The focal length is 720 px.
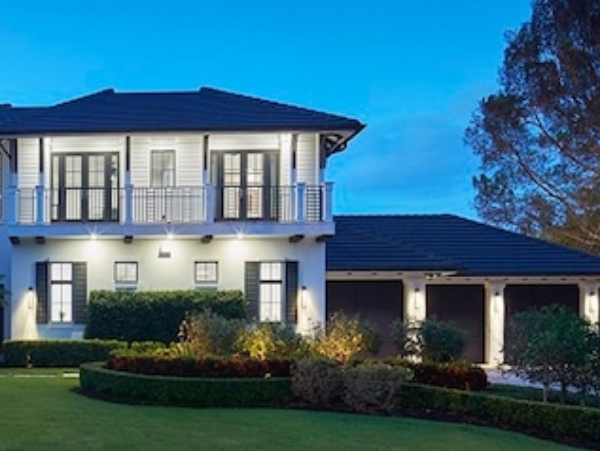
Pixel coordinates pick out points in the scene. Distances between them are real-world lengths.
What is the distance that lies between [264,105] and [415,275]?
6886 millimetres

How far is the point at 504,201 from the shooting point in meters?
33.0

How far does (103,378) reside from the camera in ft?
43.4

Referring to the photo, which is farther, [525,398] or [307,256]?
[307,256]

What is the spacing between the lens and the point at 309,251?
20926 millimetres

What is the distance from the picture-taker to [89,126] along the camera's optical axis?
1978 centimetres

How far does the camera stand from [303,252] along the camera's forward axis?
2090cm

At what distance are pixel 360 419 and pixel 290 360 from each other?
7.24ft

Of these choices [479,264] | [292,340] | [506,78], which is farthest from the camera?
[506,78]

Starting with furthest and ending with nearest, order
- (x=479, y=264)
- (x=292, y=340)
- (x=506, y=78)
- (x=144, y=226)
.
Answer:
(x=506, y=78) → (x=479, y=264) → (x=144, y=226) → (x=292, y=340)

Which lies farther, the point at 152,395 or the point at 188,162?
the point at 188,162

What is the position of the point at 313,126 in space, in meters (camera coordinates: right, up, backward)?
(0.31, 2.74, -20.31)

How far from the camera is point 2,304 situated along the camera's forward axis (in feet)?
64.4

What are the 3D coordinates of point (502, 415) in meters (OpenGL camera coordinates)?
(3.14, -3.02, -12.01)

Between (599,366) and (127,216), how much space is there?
41.3 ft

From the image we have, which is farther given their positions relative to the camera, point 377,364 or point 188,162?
point 188,162

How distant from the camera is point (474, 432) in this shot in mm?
11135

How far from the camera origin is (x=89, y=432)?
365 inches

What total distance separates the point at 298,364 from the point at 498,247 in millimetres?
13418

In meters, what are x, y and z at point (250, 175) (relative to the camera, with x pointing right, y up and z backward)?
(-1.46, 1.46, -21.16)

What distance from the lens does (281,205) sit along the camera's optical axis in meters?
20.7

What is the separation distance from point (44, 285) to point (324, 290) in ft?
26.9

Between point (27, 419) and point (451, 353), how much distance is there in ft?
27.4
